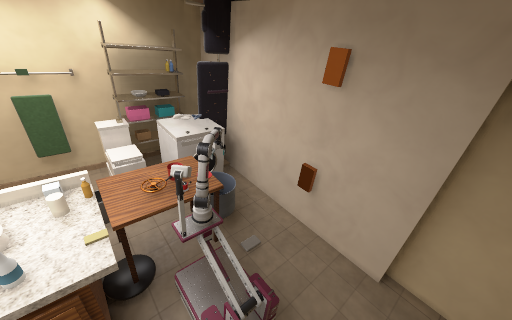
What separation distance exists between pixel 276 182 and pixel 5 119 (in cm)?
349.1

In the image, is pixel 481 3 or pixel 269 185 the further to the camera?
pixel 269 185

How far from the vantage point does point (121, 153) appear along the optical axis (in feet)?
8.92

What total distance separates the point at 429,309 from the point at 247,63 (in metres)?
3.42

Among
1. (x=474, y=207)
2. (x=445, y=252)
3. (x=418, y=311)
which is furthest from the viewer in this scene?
(x=418, y=311)

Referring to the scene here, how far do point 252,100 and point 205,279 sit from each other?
7.436 ft

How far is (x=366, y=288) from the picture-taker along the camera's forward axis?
7.221ft

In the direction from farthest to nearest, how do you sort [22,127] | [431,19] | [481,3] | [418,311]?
[22,127] > [418,311] > [431,19] > [481,3]

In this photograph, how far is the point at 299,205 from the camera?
287.2 centimetres

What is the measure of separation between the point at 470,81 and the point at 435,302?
2.02 meters

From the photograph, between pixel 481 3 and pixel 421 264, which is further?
pixel 421 264

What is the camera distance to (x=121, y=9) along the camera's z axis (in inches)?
112.68

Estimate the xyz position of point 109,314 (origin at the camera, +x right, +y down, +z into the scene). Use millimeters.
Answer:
(-1208, 1274, 1767)

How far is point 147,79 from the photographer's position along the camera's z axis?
11.234ft

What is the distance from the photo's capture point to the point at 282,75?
2.53 meters

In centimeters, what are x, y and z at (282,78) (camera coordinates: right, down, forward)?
(31.5, -96.8, 254.5)

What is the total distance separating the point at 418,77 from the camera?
62.22 inches

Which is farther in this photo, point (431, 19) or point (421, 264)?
point (421, 264)

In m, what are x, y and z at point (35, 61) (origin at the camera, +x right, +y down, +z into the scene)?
(-2.643, -1.181, 2.569)

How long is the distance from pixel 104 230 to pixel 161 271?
36.49 inches

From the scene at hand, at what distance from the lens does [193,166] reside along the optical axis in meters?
2.35

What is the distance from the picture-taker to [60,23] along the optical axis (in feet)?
8.42

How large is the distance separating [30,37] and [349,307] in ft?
14.71
